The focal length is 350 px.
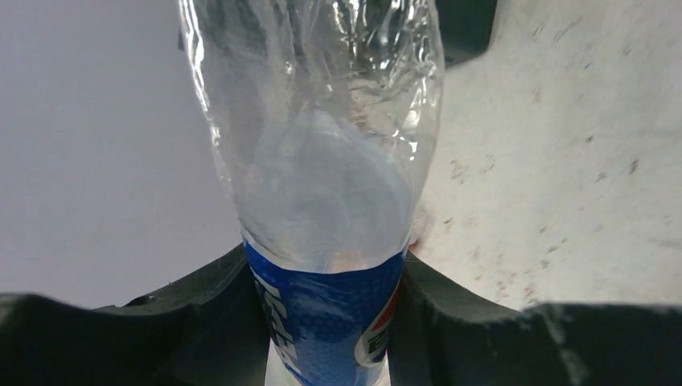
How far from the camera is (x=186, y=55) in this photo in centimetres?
60.1

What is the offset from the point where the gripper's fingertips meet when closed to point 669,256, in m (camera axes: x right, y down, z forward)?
(0.251, 0.027, 0.107)

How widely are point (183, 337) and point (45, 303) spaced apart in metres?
0.027

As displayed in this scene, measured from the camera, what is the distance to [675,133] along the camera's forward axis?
0.262 meters

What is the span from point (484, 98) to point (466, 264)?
0.206 m

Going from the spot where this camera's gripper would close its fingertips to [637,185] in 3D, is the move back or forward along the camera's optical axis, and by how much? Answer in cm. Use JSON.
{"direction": "forward", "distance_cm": 12.9}

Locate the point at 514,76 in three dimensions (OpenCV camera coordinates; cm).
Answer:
(20.0, -13.8, 39.5)

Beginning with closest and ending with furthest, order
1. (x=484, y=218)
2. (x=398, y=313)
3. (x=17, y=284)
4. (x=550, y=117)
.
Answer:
(x=398, y=313)
(x=550, y=117)
(x=484, y=218)
(x=17, y=284)

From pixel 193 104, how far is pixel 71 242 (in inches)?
11.84

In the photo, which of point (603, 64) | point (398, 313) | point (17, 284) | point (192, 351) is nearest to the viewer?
point (192, 351)

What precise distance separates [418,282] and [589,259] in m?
0.295

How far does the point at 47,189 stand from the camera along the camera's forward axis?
0.534 m

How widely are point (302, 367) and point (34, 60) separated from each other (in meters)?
0.657

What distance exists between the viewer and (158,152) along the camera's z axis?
601mm

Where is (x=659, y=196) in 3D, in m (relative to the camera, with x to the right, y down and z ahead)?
(0.248, -0.001, 0.265)

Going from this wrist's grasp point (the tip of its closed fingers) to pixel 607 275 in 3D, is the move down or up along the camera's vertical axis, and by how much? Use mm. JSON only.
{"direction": "down", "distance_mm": 49}

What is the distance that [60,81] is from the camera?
1.746 ft

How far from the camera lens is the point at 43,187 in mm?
531

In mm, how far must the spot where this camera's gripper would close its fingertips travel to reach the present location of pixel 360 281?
62

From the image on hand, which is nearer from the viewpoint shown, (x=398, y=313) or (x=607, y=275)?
(x=398, y=313)

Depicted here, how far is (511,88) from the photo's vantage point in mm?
397

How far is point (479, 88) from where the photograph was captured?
0.437 metres

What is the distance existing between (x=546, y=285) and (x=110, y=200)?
2.080 feet

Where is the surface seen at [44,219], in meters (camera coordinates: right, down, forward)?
(-0.459, 0.035, 0.536)

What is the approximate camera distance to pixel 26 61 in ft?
1.685

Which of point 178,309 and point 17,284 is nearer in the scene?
point 178,309

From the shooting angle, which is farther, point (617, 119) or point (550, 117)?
point (550, 117)
